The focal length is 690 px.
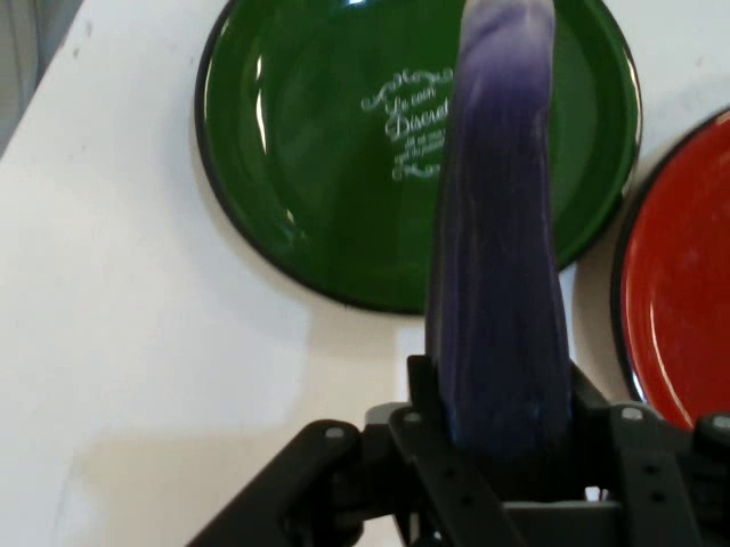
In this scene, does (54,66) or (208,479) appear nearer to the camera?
(208,479)

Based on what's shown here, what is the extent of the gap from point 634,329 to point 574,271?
44 millimetres

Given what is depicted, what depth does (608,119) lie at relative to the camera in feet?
1.175

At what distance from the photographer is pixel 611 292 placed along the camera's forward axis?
0.336 meters

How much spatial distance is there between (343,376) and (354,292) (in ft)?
0.150

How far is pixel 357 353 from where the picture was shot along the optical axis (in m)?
0.350

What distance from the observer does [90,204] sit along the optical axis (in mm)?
367

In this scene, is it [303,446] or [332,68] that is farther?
[332,68]

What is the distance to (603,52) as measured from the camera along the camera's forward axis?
359mm

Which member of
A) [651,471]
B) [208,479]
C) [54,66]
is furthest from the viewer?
[54,66]

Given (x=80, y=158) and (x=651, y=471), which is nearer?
(x=651, y=471)

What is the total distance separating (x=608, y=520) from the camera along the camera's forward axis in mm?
107

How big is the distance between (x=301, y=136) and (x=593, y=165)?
0.504ft

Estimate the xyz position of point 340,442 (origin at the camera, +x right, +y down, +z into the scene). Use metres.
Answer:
(-0.005, 0.032, 0.130)

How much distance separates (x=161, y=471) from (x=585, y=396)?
0.248 meters

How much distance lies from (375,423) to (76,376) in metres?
0.251

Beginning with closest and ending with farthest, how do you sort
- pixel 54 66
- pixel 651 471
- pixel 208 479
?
pixel 651 471 < pixel 208 479 < pixel 54 66

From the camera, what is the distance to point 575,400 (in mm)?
150

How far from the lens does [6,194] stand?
1.207 ft

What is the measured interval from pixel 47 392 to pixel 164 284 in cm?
7.7

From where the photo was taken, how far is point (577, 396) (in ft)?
0.489

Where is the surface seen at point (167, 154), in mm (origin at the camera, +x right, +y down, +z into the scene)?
(-107, -64, 373)

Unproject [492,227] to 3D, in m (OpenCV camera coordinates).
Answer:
(0.027, -0.010, 0.145)
